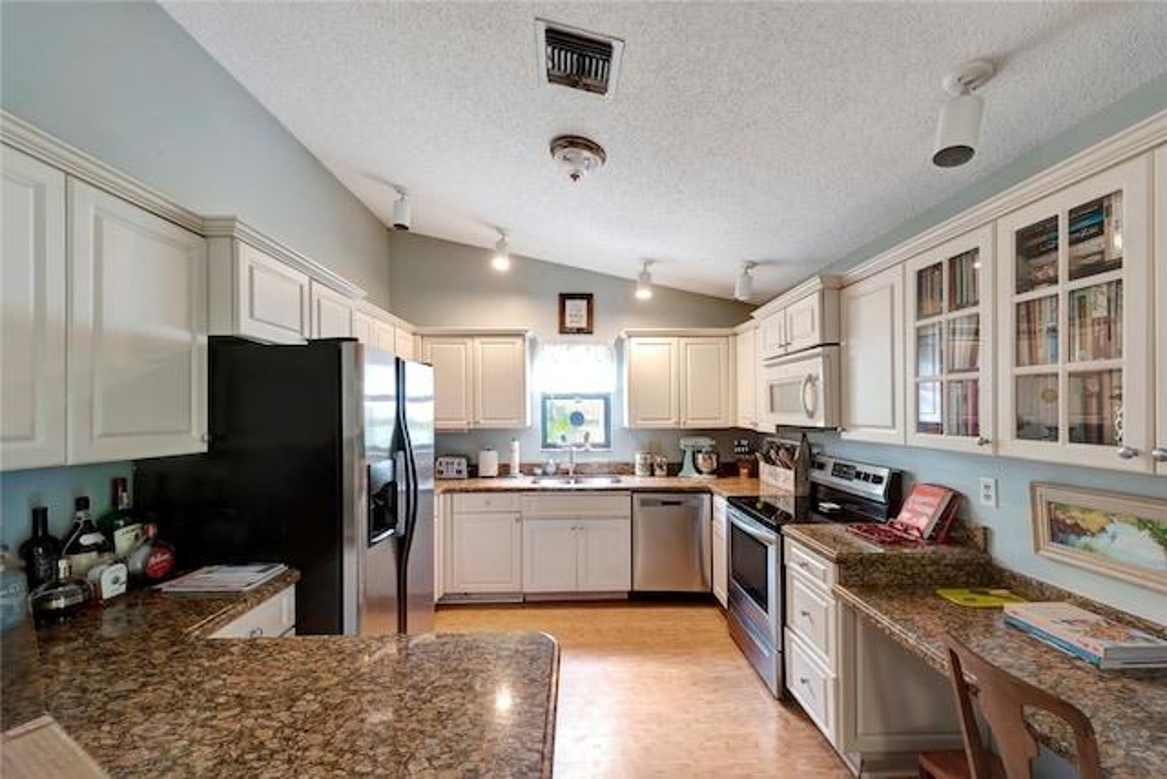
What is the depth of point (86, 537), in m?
1.491
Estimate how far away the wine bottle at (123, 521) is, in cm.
162.8
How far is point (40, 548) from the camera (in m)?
1.378
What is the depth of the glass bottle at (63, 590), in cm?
134.9
